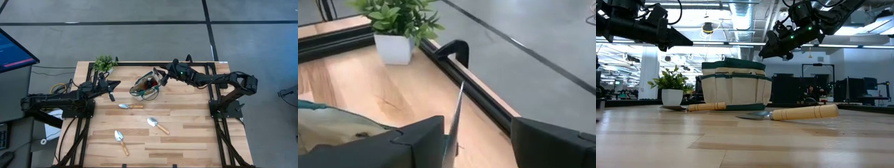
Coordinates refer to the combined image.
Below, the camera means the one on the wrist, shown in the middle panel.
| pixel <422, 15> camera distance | 0.47 meters |
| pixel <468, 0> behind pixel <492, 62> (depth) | 1.11 meters |
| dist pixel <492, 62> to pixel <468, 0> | 1.41 meters |
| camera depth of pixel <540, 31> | 2.54 meters |
